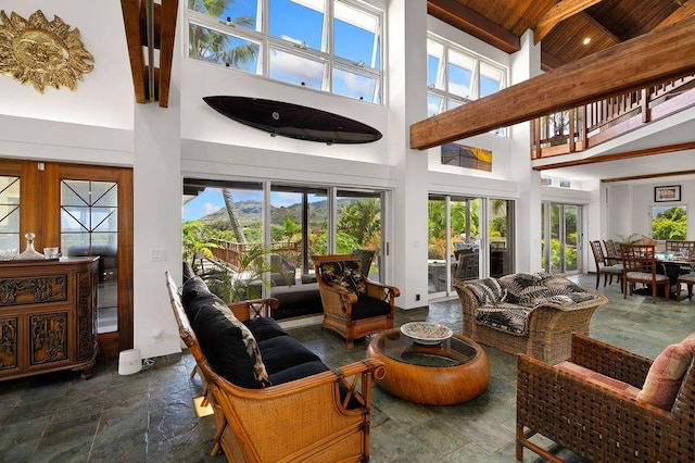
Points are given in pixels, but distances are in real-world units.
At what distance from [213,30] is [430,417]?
5.09 meters

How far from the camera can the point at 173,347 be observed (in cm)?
345

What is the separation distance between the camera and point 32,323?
271cm

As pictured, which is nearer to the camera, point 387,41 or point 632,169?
point 387,41

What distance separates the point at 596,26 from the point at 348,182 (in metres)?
7.68

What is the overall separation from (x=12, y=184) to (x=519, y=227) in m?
8.23

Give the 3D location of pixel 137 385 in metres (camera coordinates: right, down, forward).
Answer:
(-1.90, 1.39, 2.84)

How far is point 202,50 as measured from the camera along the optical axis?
13.4 ft

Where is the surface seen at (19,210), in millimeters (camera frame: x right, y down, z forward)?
(-3242, -209, 3098)

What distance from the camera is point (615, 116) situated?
5.60 m

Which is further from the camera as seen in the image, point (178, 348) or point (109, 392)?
point (178, 348)

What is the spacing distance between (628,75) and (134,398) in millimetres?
4977

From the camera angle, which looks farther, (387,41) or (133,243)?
(387,41)

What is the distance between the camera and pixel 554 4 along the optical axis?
22.0 feet

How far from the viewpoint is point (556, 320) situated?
121 inches

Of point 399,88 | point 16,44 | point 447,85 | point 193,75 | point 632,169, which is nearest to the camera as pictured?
point 16,44

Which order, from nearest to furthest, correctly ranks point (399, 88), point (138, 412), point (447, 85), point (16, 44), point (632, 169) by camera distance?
point (138, 412)
point (16, 44)
point (399, 88)
point (447, 85)
point (632, 169)

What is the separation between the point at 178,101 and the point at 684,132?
6.94 meters

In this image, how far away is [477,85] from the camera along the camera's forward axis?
6918 mm

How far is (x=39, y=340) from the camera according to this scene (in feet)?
8.97

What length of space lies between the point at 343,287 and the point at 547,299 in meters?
2.39

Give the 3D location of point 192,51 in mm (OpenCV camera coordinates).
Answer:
(-1982, -2301, 4020)

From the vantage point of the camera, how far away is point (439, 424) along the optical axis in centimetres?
227
